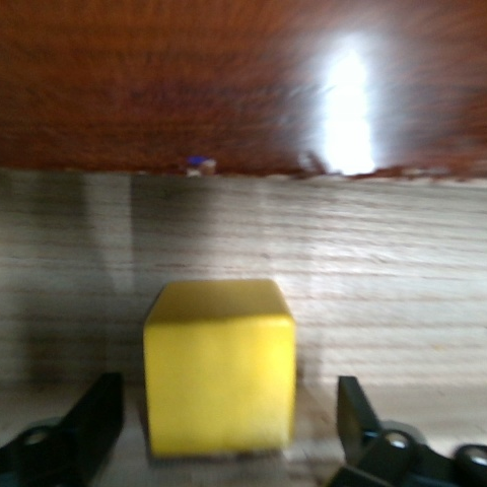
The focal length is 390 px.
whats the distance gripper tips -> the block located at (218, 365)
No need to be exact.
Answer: From the end effector fingertips to the block located at (218, 365) it is 4 cm.
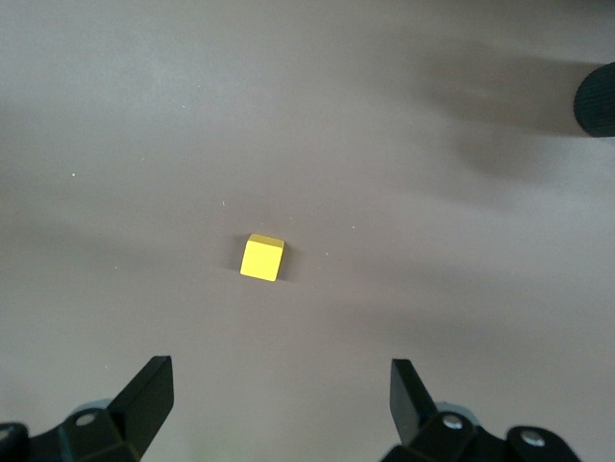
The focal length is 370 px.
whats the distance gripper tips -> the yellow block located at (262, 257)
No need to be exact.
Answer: From the end effector fingertips to the yellow block located at (262, 257) it is 35 cm.
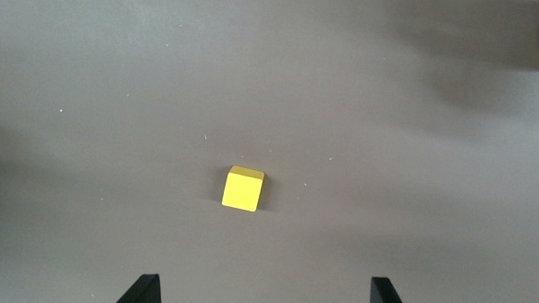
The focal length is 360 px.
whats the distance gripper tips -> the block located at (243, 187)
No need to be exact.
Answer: From the end effector fingertips to the block located at (243, 187) it is 35 cm.
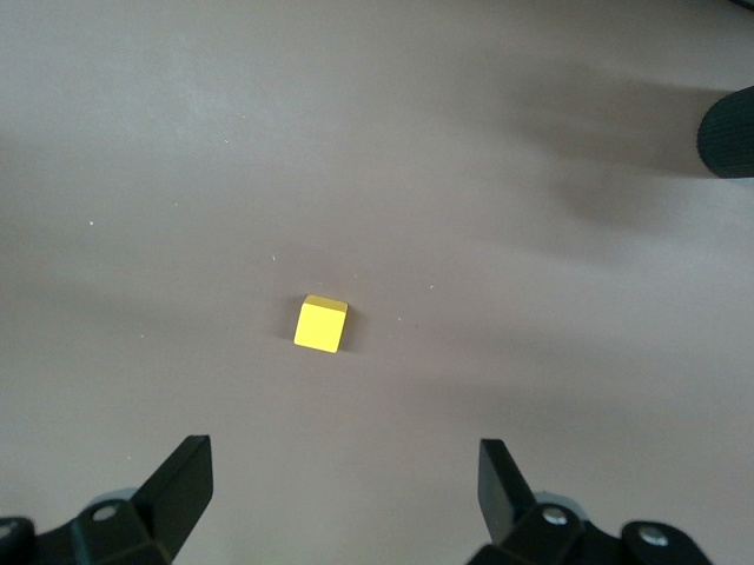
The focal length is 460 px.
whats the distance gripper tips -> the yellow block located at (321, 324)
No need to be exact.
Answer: From the end effector fingertips to the yellow block located at (321, 324) it is 35 cm.
